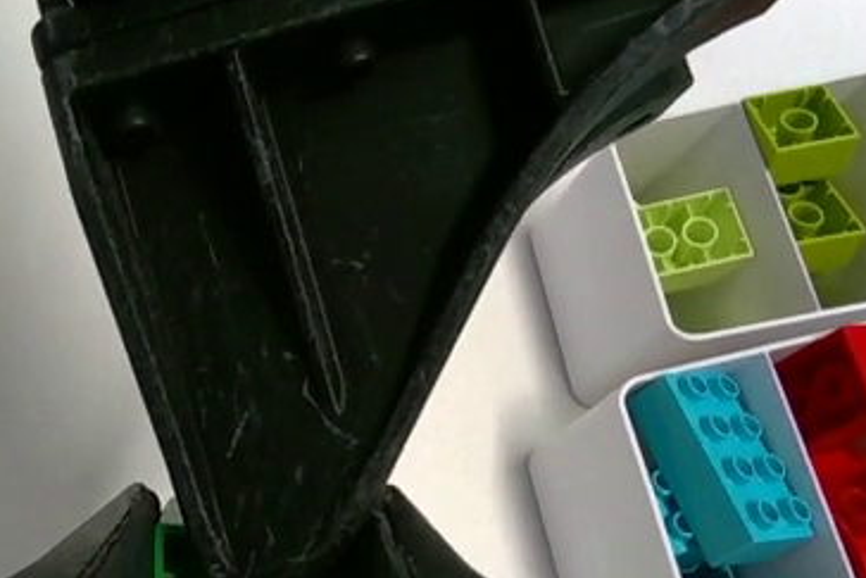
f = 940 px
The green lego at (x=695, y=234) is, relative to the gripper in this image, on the right.
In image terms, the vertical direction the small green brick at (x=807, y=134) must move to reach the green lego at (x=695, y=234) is down.
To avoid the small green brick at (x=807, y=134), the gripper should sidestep left.
